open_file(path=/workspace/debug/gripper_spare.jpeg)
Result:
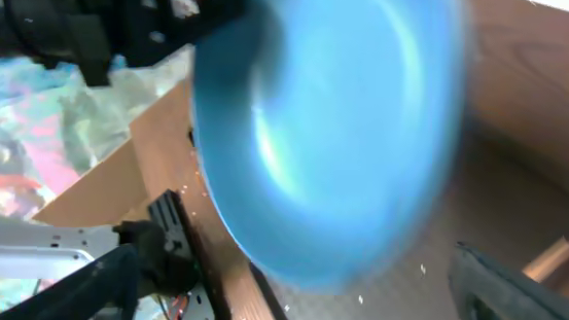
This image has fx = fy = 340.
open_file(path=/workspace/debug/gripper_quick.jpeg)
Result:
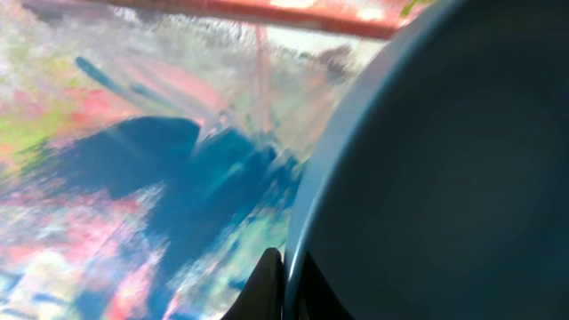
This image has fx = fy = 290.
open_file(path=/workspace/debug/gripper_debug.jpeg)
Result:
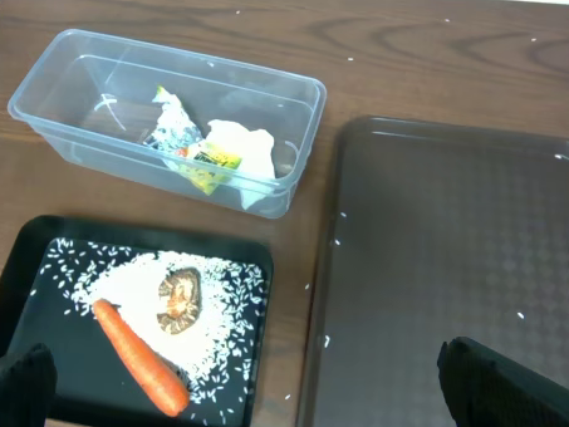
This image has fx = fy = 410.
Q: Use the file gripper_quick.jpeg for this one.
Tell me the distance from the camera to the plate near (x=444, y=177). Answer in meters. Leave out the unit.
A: 0.132
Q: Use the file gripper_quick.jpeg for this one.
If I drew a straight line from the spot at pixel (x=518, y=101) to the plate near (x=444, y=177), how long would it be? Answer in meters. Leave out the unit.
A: 0.046
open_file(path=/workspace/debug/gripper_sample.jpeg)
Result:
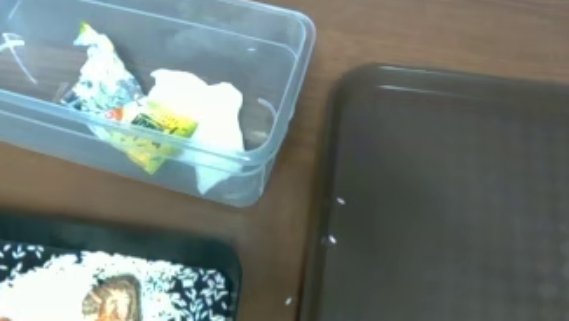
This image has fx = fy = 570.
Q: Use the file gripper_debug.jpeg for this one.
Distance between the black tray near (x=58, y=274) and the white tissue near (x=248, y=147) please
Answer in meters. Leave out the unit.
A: 0.251
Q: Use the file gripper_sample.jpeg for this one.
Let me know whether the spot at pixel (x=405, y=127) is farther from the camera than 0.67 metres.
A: no
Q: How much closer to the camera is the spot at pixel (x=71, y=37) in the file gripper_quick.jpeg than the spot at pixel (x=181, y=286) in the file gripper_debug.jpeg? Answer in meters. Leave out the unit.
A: 0.096
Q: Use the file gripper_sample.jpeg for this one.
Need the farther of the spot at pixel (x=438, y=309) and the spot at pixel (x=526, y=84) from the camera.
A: spot at pixel (x=526, y=84)
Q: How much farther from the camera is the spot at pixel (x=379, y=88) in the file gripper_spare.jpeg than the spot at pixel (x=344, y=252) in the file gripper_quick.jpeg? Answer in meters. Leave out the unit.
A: 0.036
